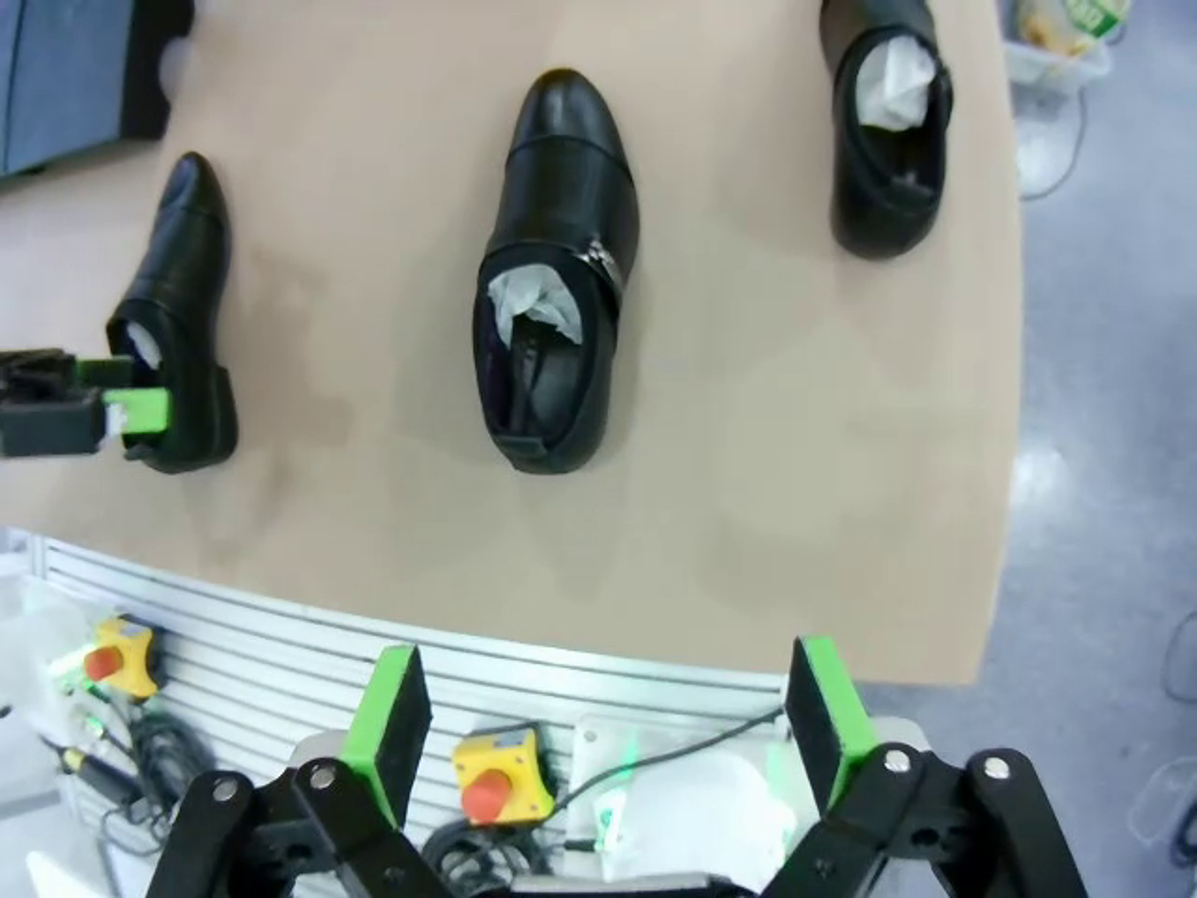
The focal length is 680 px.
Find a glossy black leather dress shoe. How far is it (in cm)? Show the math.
Location: (567, 206)
Endpoints: (485, 259), (623, 284)
Span in the image = √((623 − 485)² + (284 − 259)²) = 140 px
Actual span ≈ 7.9 cm
Distance = focal length × actual span ÷ span in the image = 680 × 7.9 ÷ 140 = 38.4 cm
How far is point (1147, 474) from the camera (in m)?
1.153
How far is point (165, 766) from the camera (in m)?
0.668
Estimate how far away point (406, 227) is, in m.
0.466
